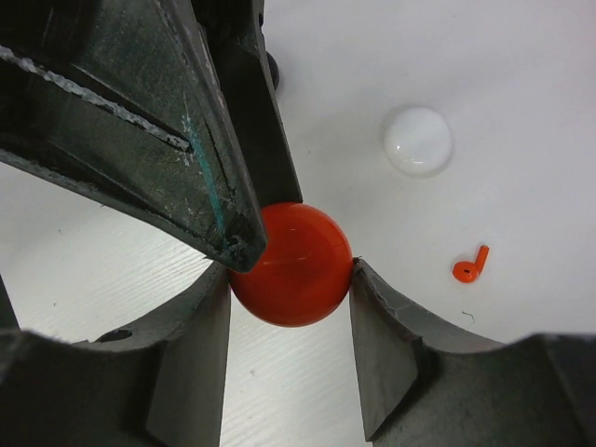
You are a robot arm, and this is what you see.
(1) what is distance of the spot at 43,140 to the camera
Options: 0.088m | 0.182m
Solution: 0.088m
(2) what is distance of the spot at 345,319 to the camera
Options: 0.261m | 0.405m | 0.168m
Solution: 0.261m
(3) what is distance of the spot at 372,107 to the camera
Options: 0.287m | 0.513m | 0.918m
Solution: 0.287m
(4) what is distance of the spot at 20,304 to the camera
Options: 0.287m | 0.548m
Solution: 0.287m
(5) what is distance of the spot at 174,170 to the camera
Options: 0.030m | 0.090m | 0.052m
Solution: 0.090m
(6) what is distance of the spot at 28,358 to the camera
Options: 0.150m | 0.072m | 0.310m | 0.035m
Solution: 0.035m
